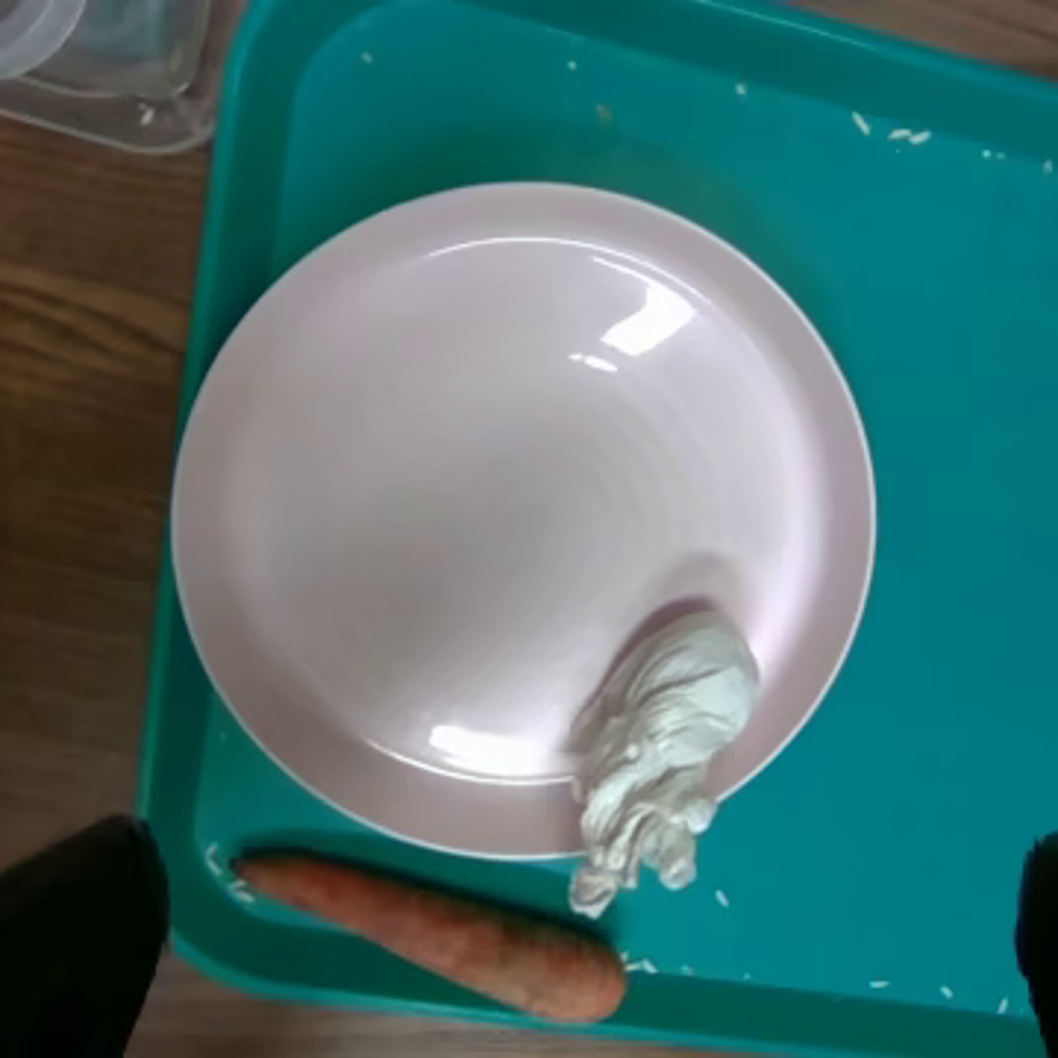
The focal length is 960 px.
Compute the depth of the smooth orange carrot near (545, 968) in camera coordinates.
[A] 28.8 centimeters
[B] 18.8 centimeters
[A]

How far does the smooth orange carrot near (545, 968) sit from the round white plate near (524, 451)?
[A] 15.6 centimeters
[B] 24.9 centimeters
[C] 9.8 centimeters
[D] 6.2 centimeters
[A]

